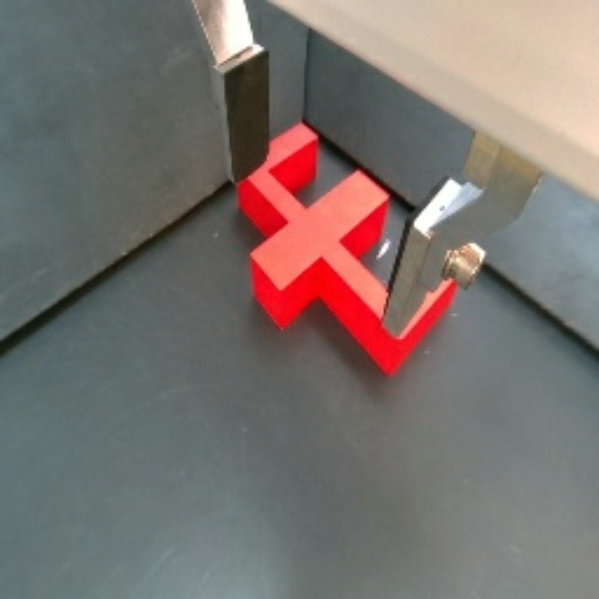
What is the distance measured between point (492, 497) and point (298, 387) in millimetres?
112

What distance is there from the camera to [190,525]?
18.2 centimetres

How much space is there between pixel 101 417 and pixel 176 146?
0.153 m

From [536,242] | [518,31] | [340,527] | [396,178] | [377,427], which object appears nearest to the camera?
[518,31]

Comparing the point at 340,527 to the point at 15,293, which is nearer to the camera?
the point at 340,527

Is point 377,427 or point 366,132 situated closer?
point 377,427

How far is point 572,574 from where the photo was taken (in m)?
0.175

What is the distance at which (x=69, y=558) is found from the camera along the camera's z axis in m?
0.174

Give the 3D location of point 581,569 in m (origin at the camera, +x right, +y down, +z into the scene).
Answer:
(0.139, 0.097, 0.176)

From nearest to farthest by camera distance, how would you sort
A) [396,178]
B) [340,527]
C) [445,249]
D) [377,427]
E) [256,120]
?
1. [445,249]
2. [256,120]
3. [340,527]
4. [377,427]
5. [396,178]

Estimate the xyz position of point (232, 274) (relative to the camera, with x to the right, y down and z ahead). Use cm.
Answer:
(-4.2, -1.4, 26.0)

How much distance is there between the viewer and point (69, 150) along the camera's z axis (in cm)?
23.5

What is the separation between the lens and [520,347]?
0.771 feet

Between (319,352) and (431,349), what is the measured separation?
0.072m

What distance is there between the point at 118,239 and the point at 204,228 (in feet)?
0.202

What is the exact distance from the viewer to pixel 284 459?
0.199 meters

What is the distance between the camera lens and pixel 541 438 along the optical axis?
206 millimetres

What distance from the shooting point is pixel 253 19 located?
30.3 centimetres

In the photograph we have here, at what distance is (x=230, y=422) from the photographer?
20.8 centimetres

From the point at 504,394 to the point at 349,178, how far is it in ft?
0.479

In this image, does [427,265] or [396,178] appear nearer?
[427,265]

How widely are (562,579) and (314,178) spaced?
9.87 inches

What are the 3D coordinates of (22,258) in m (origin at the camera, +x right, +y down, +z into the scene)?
(-0.167, -0.020, 0.224)
